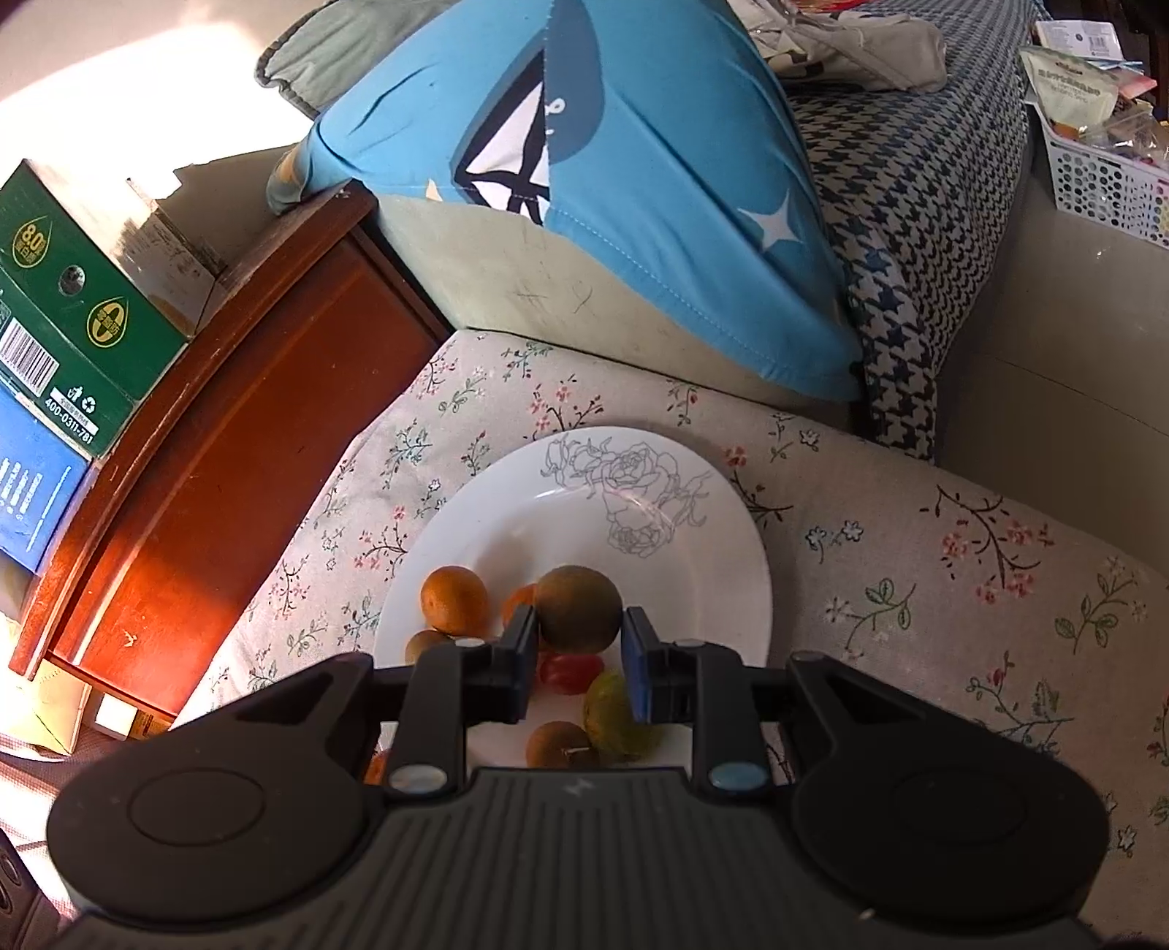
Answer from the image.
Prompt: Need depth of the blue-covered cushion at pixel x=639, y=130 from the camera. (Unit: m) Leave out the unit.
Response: 0.152

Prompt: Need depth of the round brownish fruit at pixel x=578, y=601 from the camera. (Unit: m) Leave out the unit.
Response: 0.135

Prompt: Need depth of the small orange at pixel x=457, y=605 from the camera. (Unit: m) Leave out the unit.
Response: 0.242

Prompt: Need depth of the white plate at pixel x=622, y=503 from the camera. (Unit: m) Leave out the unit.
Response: 0.252

